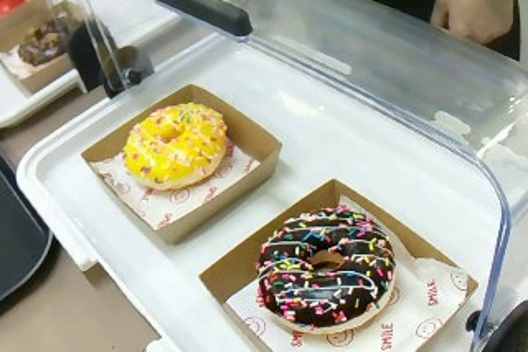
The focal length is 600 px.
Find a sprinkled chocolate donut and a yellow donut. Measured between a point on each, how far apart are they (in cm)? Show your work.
Sprinkled chocolate donut: pixel (325, 268), depth ≈ 38.1 cm
Yellow donut: pixel (179, 144), depth ≈ 50.5 cm
Gap across the image ≈ 13.7 cm
Depth gap = 50.5 − 38.1 = 12.4 cm
Distance = √(gap across the image² + depth gap²) = √(13.7² + 12.4²) = 18.5 cm
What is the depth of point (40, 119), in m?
0.66
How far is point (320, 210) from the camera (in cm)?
44.1
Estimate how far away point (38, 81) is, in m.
0.68
